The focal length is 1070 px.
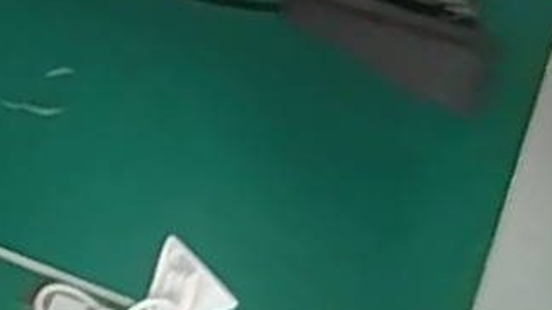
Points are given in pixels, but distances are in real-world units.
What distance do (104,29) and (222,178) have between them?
0.090 meters

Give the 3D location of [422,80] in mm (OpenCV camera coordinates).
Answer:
(48, -24, 353)

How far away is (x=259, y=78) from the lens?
0.494m

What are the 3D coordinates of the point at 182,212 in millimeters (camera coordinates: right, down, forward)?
(-44, 27, 494)

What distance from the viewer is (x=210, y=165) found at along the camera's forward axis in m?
0.496

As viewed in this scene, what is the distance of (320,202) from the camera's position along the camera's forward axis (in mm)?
495

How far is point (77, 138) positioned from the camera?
498mm

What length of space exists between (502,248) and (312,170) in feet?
0.305

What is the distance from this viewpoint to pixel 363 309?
491 mm

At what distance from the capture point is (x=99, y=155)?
498mm

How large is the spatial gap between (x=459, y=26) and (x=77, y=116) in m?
0.225

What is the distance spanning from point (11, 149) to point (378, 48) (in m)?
0.216

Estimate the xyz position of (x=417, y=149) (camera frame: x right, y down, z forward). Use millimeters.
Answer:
(64, -2, 493)

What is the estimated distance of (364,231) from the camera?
49.5 cm

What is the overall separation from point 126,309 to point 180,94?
0.102m

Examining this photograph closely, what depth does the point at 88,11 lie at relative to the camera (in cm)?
49.8

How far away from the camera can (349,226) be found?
49.5 centimetres

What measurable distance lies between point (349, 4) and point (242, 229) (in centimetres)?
17.4
